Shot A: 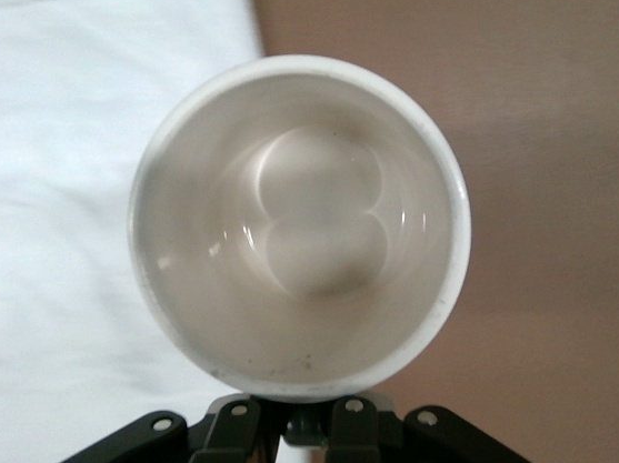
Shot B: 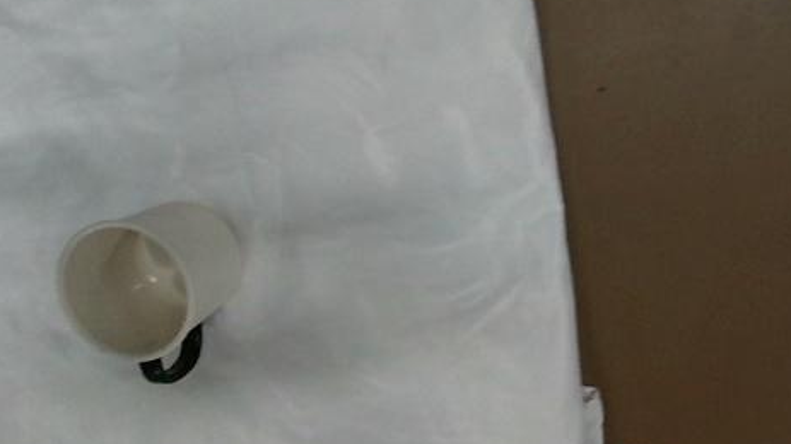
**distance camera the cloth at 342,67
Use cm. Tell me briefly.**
Its depth is about 47.7 cm.

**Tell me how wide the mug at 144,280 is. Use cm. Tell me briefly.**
About 10.2 cm across.

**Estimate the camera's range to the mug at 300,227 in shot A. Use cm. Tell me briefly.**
About 20.4 cm from the camera.

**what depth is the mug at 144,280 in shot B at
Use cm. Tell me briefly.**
I'd say 49.6 cm.

